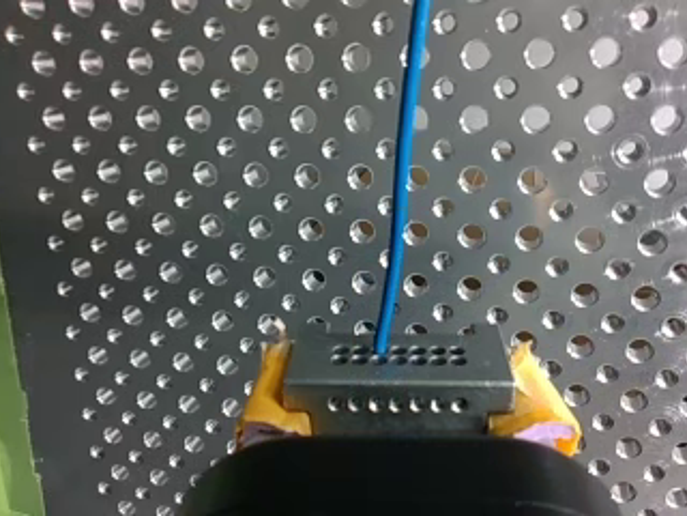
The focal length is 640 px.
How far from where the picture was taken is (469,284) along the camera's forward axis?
239 millimetres

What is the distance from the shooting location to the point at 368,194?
0.766ft

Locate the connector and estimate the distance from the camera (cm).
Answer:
(398, 379), 11.1 cm

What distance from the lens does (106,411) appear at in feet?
0.977

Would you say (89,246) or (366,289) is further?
(89,246)

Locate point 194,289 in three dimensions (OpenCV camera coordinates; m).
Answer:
(-0.060, 0.013, 0.266)

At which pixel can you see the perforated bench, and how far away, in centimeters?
(630, 216), 21.3 centimeters

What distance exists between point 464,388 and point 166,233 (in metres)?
0.180

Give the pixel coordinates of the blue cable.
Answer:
(400, 170)

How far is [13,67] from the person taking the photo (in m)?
0.256

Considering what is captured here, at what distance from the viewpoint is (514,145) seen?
0.704 ft

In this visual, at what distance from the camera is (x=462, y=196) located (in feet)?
0.736

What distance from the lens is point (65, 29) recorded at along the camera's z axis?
0.806 feet

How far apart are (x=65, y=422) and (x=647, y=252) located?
26.0 cm

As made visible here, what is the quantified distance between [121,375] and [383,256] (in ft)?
0.441

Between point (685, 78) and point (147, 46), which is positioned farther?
point (147, 46)

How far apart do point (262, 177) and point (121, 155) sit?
5.7 cm

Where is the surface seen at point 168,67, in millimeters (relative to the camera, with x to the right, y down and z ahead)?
(-62, -68, 239)

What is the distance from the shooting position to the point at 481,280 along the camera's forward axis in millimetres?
232

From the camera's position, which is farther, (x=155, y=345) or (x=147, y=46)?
(x=155, y=345)
